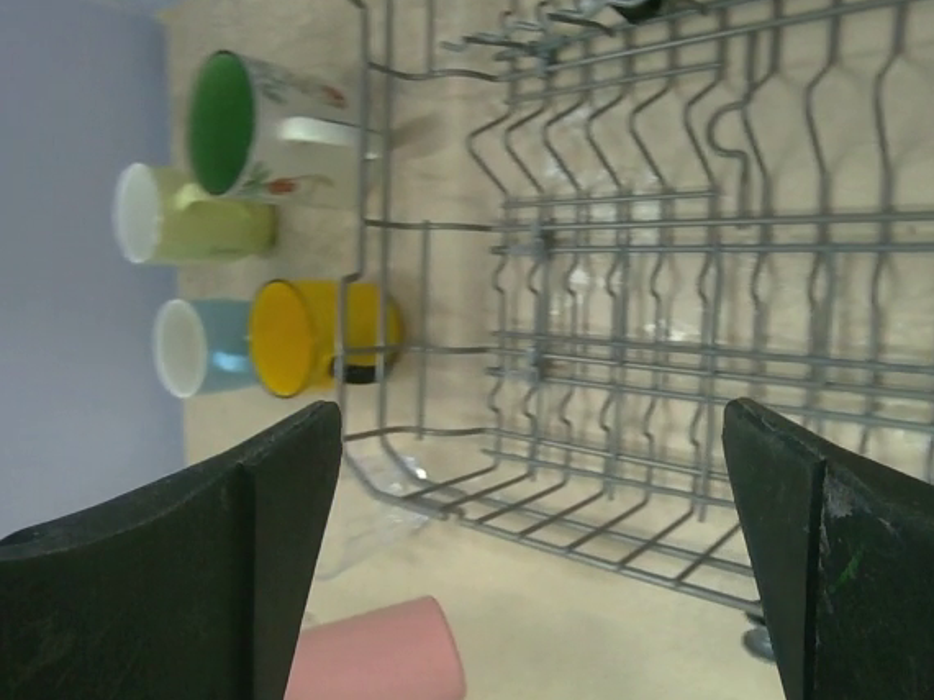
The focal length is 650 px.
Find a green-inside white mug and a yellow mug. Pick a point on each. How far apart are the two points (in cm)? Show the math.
Green-inside white mug: at (274, 138), depth ≈ 44.1 cm
Yellow mug: at (292, 320), depth ≈ 46.4 cm
Gap in the image plane ≈ 12.5 cm
Depth gap = 46.4 − 44.1 = 2.3 cm
Distance = √(gap in the image plane² + depth gap²) = √(12.5² + 2.3²) = 12.7 cm
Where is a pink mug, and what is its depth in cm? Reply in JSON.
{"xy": [384, 668], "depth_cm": 33.0}
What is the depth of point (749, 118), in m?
0.34
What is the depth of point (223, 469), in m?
0.10
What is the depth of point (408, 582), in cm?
53.8
